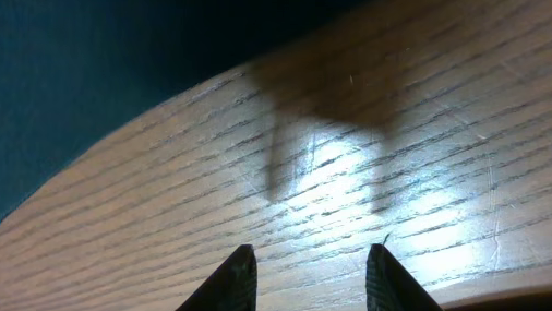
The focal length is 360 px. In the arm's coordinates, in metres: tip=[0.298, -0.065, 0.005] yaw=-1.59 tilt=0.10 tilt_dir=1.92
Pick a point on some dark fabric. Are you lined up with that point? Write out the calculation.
Dark fabric: at (105, 25)
Going straight down, the gripper lands at: (317, 225)
Error right in the picture ≈ -0.055 m
Error up in the picture ≈ 0.060 m
Picture right, in the arm's axes = (cos(yaw), sin(yaw)) = (cos(-1.59), sin(-1.59)) = (-0.019, -1.000)
Picture up, in the arm's axes = (-sin(yaw), cos(yaw)) = (1.000, -0.019)
Move = error right × picture right + error up × picture up = -0.055 × (-0.019, -1.000) + 0.060 × (1.000, -0.019) = (0.061, 0.054) m
New position = tip + move = (0.298, -0.065) + (0.061, 0.054) = (0.359, -0.011) m
Length of the move = √(0.061² + 0.054²) = 0.081 m
Lined up (within 0.02 m)? 0.081 ≥ 0.02, so no
